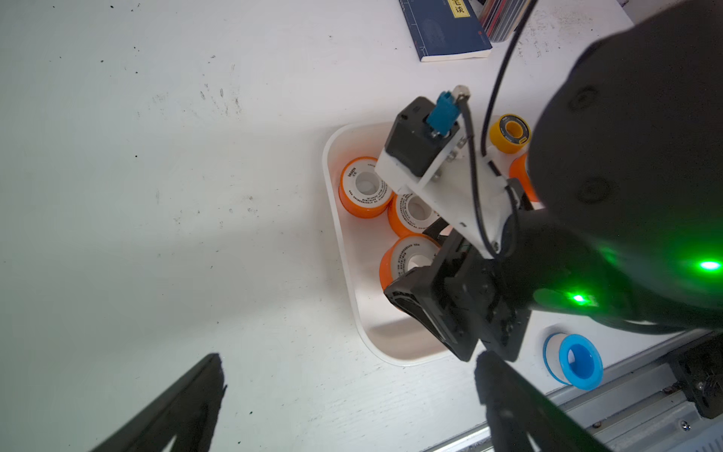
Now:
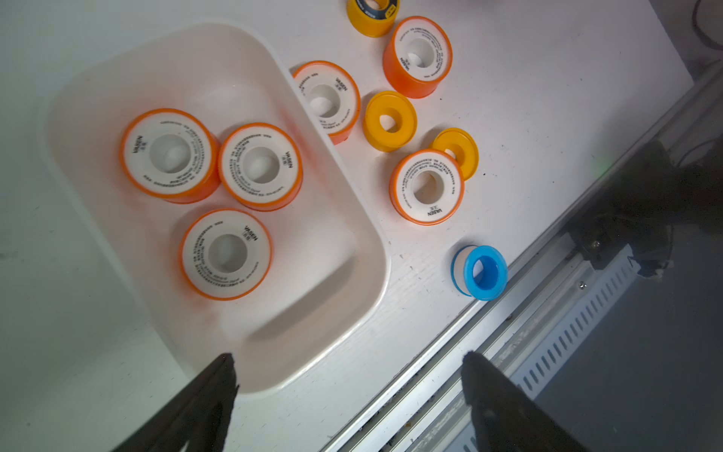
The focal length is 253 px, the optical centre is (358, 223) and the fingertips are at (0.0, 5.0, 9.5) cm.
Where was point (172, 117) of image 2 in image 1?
[374, 163]
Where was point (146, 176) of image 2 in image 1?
[350, 191]
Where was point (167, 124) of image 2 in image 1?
[370, 166]
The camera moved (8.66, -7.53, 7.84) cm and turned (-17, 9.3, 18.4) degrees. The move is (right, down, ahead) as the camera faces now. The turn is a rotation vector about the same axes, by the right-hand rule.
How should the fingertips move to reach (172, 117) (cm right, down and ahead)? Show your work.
Match in image 1: (374, 163)
Lens distortion: small
Corrected for the turn = (374, 163) rotated by (17, -9.3, -18.4) degrees = (297, 80)
Parallax in x = 297 - 172 = 125 px
Pixels from centre = 297 - 358 = -61 px
Depth = (focal length * move right - pixels from centre * move ahead) / parallax = (253 * 8.66 - (-61) * 7.84) / 125 = (2190.98 - (-478.24)) / 125 = 2669.22 / 125 = 21.4 cm
Right of the camera: about -15.7 cm
Down from the camera: about -8.4 cm
From the fingertips = (right, down, depth) - fingertips = (-15.7, -8.4, 21.4) - (0.0, 5.0, 9.5) = (-15.7, -13.4, 11.9) cm
Between the fingers? no
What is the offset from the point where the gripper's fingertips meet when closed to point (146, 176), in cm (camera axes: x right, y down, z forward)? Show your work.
Match in image 1: (350, 191)
Lens distortion: small
Corrected for the turn = (350, 191) rotated by (17, -9.3, -18.4) degrees = (282, 121)
Parallax in x = 282 - 146 = 136 px
Pixels from centre = 282 - 358 = -76 px
Depth = (focal length * move right - pixels from centre * move ahead) / parallax = (253 * 8.66 - (-76) * 7.84) / 136 = (2190.98 - (-595.84)) / 136 = 2786.82 / 136 = 20.5 cm
Right of the camera: about -17.2 cm
Down from the camera: about -3.5 cm
From the fingertips = (right, down, depth) - fingertips = (-17.2, -3.5, 20.5) - (0.0, 5.0, 9.5) = (-17.2, -8.5, 11.0) cm
Between the fingers? no
